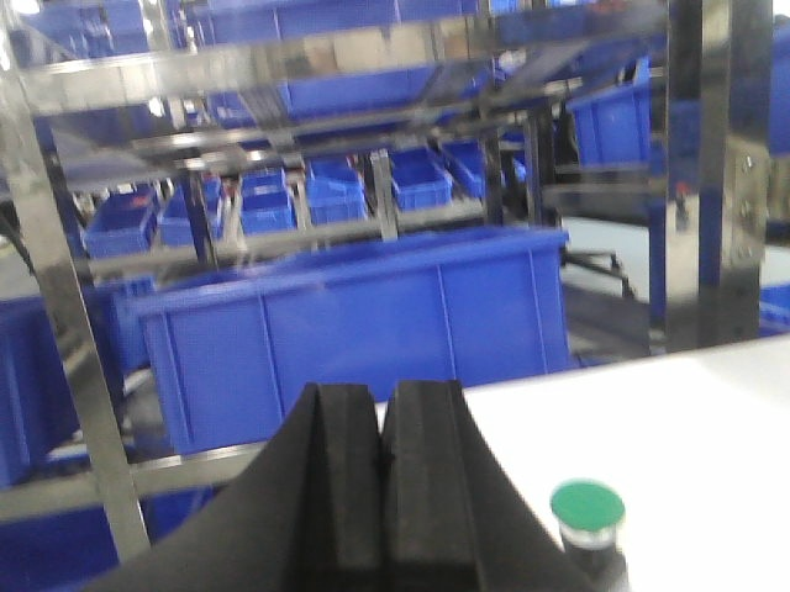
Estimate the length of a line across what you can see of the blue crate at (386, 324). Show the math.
True size ≈ 43.8 cm
Endpoints: (156, 375), (561, 286)
Apparent size = sqrt((561 - 156)^2 + (375 - 286)^2) = 415 px
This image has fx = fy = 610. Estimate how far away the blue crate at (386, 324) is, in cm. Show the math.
Depth = focal length * true size / apparent size = 610 * 43.8 / 415 = 64.4 cm
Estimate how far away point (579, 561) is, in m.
0.29
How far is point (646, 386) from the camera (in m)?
0.56
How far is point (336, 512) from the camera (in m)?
0.08
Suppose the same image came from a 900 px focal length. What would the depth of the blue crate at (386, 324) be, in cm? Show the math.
Depth = focal length * true size / apparent size = 900 * 43.8 / 415 = 95.0 cm
